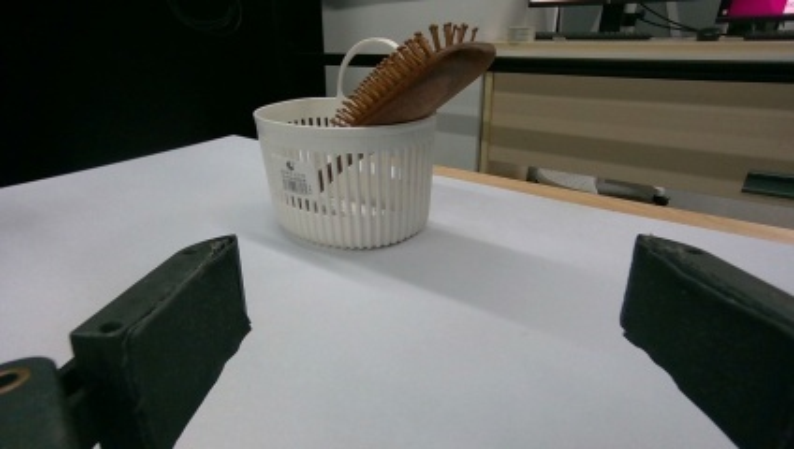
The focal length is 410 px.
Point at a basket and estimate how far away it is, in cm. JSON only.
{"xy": [349, 173], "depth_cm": 29.9}
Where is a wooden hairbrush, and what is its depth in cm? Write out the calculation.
Location: (422, 73)
Edge pixels: (389, 56), (433, 110)
Apparent span = sqrt((433 - 389)**2 + (110 - 56)**2) = 70 px
Real span ~ 4.6 cm
Distance from the camera = focal length * real span / apparent span = 410 * 4.6 / 70 = 26.9 cm
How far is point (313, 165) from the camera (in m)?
0.30
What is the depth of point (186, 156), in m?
0.60
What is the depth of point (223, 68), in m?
1.51
